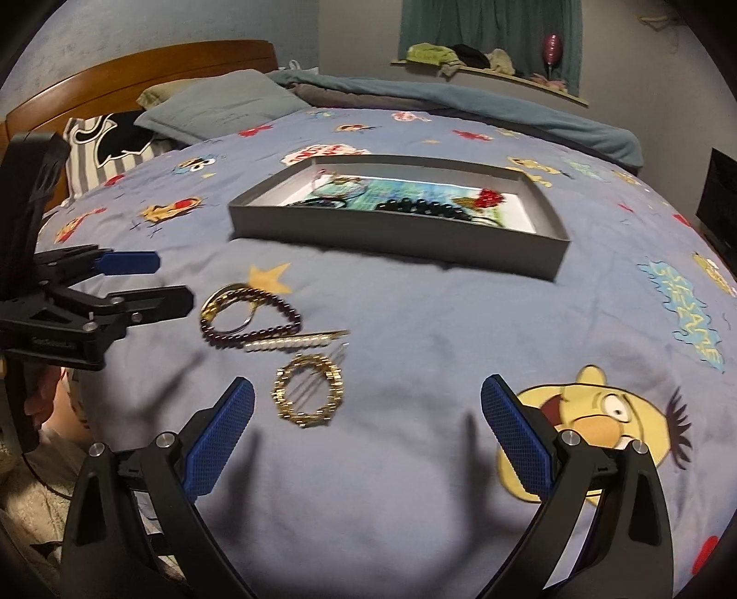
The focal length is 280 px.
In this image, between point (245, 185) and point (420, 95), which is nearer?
point (245, 185)

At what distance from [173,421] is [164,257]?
0.17m

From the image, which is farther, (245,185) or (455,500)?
(245,185)

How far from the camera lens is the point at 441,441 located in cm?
11.9

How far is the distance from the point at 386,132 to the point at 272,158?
1.091 feet

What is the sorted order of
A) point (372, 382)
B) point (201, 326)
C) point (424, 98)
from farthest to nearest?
1. point (424, 98)
2. point (201, 326)
3. point (372, 382)

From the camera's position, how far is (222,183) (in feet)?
1.27

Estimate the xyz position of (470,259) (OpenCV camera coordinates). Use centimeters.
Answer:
(7.8, -3.1, 19.7)

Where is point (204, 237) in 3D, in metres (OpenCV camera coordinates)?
(-0.166, -0.067, 0.254)

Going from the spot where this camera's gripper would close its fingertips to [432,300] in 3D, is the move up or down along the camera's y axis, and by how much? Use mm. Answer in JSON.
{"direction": "up", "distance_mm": 38}

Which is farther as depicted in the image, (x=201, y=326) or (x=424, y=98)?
(x=424, y=98)

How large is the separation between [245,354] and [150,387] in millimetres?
75

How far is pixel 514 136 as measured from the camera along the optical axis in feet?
2.50

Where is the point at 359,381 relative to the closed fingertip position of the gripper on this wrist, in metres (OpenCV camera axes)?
(-0.004, 0.005, 0.014)

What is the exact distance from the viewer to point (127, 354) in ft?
0.52

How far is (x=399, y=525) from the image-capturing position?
9.4 centimetres

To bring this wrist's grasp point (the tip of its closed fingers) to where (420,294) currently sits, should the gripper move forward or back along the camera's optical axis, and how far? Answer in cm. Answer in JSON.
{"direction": "forward", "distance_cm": 5.1}

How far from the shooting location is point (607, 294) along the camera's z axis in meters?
0.17

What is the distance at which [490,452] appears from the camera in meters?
0.11

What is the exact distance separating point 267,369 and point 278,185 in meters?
0.24

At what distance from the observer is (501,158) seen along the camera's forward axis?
0.49 metres

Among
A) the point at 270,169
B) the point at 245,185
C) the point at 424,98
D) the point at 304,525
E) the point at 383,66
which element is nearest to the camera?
the point at 304,525

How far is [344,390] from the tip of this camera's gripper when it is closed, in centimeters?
1.9

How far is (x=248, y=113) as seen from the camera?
2.568 ft

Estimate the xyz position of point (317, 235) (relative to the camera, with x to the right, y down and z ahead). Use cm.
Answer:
(-3.8, -5.4, 22.4)

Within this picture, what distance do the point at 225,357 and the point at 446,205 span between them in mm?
234

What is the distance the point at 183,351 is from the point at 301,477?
4.67 inches
